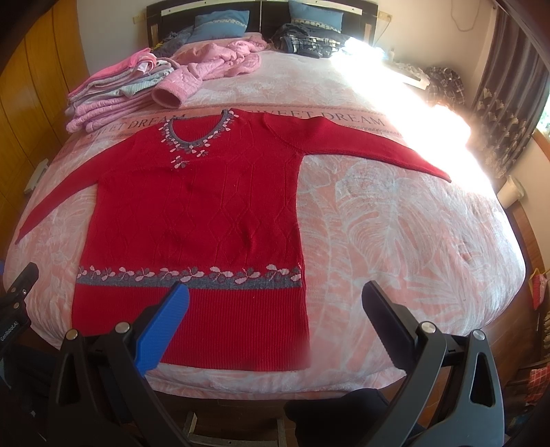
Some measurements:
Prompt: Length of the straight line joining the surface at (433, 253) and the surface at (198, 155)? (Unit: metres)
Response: 0.503 meters.

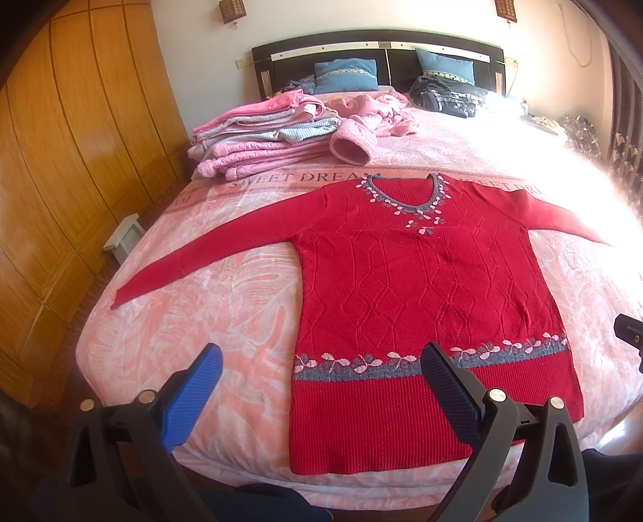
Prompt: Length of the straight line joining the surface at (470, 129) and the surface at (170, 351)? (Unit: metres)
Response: 1.308 meters.

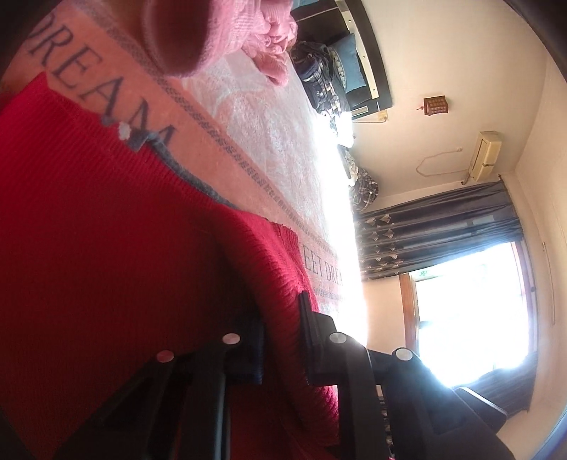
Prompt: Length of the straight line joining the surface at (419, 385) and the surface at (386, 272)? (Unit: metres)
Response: 2.625 meters.

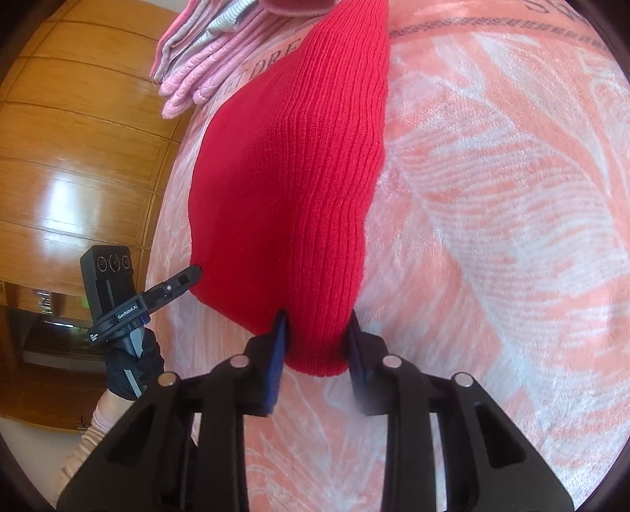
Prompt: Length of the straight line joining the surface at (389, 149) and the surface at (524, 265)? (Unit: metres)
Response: 0.092 meters.

